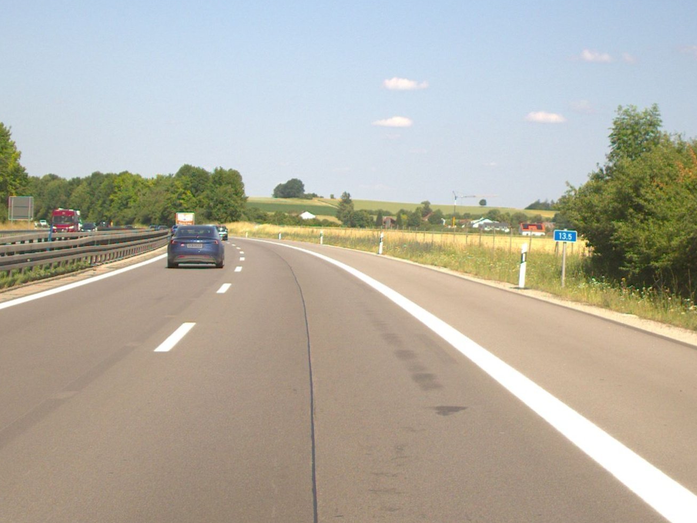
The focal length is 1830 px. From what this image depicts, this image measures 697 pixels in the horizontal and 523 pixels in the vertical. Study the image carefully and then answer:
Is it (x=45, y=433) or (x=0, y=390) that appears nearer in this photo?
(x=45, y=433)

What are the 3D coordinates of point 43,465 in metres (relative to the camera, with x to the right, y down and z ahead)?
(-1.88, 1.25, 11.28)

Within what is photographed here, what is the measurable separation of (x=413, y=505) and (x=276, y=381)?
7422 mm

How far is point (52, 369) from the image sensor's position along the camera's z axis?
18.5 meters

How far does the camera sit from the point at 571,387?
55.7 ft

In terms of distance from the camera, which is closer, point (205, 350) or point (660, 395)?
point (660, 395)

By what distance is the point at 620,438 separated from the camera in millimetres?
13017

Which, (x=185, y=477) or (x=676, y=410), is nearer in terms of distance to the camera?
(x=185, y=477)

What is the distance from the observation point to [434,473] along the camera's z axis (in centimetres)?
1096

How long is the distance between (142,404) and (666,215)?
2606 centimetres

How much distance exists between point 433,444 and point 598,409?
2.82 m

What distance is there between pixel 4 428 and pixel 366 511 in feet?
14.4

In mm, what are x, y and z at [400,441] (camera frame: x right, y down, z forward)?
(356, 1234, 12631)

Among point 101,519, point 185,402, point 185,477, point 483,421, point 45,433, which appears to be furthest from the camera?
point 185,402

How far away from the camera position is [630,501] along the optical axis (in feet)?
33.1

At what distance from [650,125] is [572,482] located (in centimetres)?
3657

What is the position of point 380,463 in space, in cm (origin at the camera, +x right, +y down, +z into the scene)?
(21, 128, 1170)

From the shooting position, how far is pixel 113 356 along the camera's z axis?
2027 cm

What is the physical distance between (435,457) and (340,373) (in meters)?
6.29

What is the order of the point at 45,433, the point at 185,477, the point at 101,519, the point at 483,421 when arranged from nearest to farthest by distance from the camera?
the point at 101,519 < the point at 185,477 < the point at 45,433 < the point at 483,421

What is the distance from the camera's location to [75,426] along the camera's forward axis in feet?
44.1

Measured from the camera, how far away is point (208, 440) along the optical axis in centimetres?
1267

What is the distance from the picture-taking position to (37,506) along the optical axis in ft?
31.6
